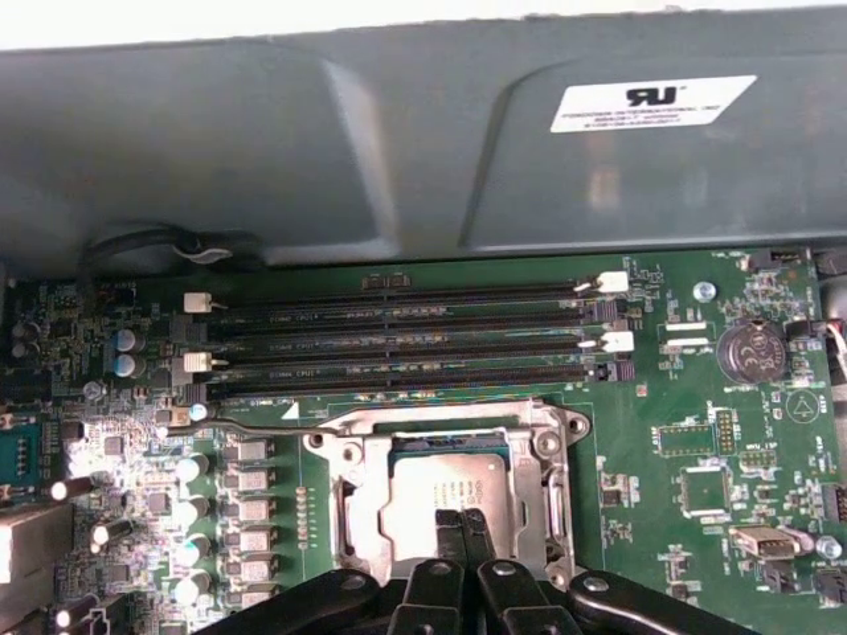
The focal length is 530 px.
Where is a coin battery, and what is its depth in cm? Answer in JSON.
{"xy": [751, 352], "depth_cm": 18.7}
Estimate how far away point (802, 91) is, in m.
0.087
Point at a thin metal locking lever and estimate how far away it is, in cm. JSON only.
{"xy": [275, 430], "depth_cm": 18.4}
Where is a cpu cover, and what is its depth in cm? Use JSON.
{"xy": [355, 500], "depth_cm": 18.1}
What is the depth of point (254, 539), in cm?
18.0
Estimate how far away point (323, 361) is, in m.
0.191
